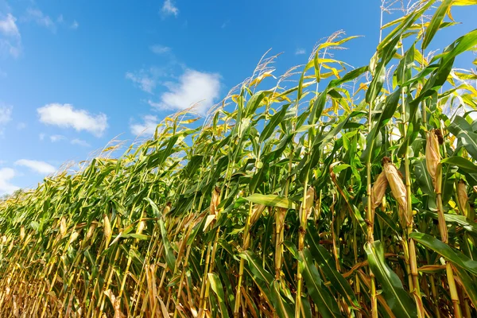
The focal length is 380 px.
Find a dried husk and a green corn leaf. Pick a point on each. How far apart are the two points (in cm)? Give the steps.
Dried husk: at (396, 188), depth ≈ 136.3 cm
Green corn leaf: at (330, 268), depth ≈ 157.8 cm
Difference in the image plane ≈ 39.6 cm
Depth difference = 157.8 - 136.3 = 21.5 cm
Distance = √(difference in the image plane² + depth difference²) = √(39.6² + 21.5²) = 45.1 cm
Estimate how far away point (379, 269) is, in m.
1.350
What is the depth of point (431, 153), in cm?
136.6
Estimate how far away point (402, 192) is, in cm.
135.6
